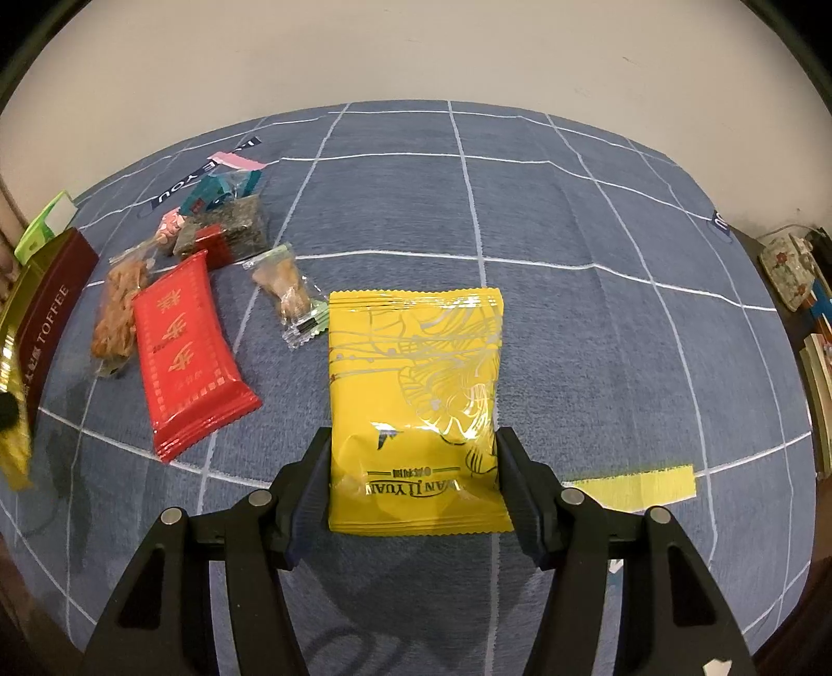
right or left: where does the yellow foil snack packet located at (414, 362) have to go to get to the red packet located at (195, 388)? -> Left.
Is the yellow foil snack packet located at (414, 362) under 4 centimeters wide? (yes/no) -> No.
